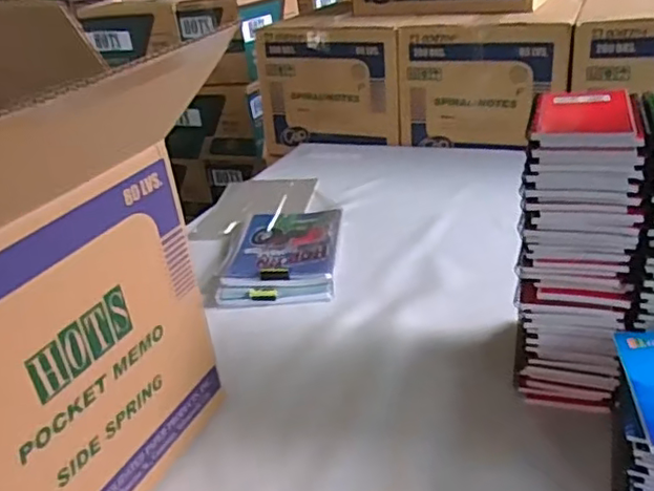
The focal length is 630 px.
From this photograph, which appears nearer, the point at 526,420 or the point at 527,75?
the point at 526,420

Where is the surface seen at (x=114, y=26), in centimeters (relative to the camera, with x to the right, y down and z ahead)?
(-83.8, -86.5, 250.7)

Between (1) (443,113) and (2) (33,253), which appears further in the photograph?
(1) (443,113)

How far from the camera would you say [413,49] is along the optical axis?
52.33 inches

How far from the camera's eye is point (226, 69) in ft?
8.406

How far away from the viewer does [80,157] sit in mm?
459

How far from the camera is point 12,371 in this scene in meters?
0.433

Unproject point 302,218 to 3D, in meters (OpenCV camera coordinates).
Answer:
(-0.040, -0.045, 1.057)

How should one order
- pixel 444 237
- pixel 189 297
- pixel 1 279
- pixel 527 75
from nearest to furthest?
pixel 1 279 → pixel 189 297 → pixel 444 237 → pixel 527 75

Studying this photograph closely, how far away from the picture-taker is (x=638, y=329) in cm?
57.5

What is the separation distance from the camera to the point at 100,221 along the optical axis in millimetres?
493

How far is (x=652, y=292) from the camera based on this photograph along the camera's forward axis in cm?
55.9

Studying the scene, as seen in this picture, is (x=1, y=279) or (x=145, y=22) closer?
(x=1, y=279)

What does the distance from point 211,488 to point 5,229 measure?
1.005 ft

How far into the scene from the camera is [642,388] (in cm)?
47.9

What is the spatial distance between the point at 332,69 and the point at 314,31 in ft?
0.300

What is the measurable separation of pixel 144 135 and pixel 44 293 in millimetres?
147

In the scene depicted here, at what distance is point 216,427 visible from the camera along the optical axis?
0.650 metres

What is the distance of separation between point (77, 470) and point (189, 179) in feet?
7.700

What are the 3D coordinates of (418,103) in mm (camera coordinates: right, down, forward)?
(199, -310, 1382)

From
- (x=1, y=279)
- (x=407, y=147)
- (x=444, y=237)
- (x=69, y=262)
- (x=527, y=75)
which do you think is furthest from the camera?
(x=407, y=147)

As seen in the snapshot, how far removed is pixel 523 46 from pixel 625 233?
806 millimetres

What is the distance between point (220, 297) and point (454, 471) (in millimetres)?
421
